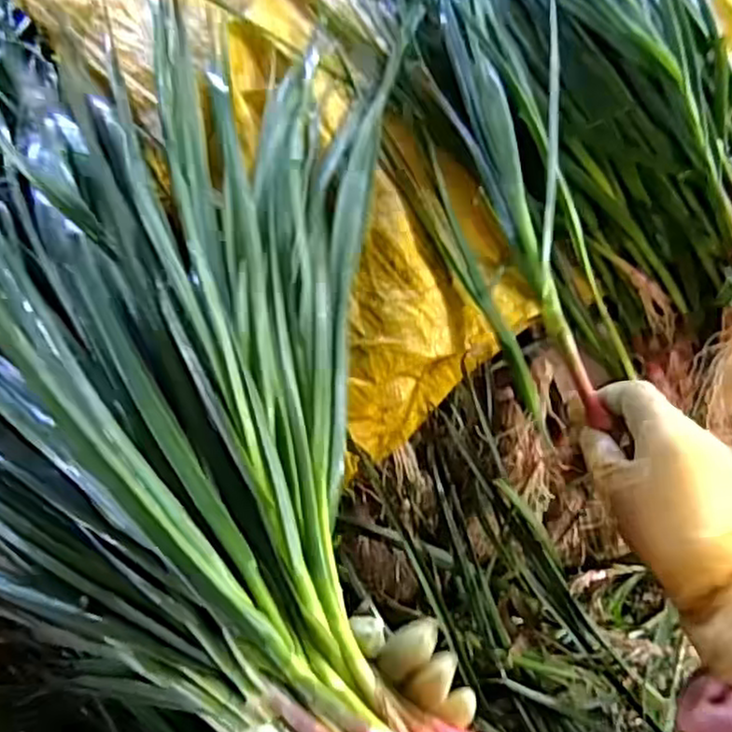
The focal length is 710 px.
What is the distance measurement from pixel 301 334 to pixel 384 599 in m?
0.25

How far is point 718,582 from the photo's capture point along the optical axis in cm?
32.0

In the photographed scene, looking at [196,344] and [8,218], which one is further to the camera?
[8,218]

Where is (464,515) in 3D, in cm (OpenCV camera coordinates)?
(7.6, 11.6, 52.7)

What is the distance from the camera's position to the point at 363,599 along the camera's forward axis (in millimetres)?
519

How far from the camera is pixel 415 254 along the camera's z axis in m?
0.50

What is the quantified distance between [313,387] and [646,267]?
27.9cm

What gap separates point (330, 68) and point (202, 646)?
0.42 meters

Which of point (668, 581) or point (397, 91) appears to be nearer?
point (668, 581)

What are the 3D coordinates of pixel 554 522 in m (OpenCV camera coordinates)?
(0.154, 0.129, 0.554)

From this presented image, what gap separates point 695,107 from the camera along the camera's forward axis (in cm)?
48.3

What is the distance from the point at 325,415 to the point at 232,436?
5.0cm

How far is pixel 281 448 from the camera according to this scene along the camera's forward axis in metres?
0.35

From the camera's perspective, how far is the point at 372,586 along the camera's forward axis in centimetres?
54.0

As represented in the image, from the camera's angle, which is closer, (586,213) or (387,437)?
(387,437)

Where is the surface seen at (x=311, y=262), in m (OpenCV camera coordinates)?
(-0.030, -0.058, 0.425)

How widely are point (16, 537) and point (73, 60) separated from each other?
0.35 meters

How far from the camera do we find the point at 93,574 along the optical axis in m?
0.36

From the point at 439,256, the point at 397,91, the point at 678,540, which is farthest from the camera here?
the point at 397,91

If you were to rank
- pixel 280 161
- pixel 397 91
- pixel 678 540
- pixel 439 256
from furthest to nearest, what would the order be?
1. pixel 397 91
2. pixel 439 256
3. pixel 280 161
4. pixel 678 540

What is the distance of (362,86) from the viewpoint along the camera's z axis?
55.9 centimetres

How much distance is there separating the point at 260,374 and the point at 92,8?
36.6 cm

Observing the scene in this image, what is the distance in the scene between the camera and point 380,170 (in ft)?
1.76
